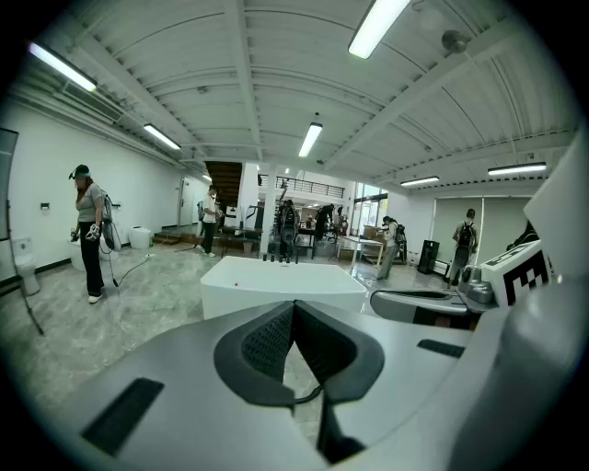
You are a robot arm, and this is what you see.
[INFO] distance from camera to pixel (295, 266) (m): 1.75
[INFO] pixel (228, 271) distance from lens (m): 1.56
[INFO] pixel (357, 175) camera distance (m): 4.46
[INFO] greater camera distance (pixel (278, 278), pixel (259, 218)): pixel (259, 218)
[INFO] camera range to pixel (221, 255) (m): 3.39
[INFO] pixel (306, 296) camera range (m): 1.09
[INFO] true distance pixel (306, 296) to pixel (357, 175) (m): 4.75
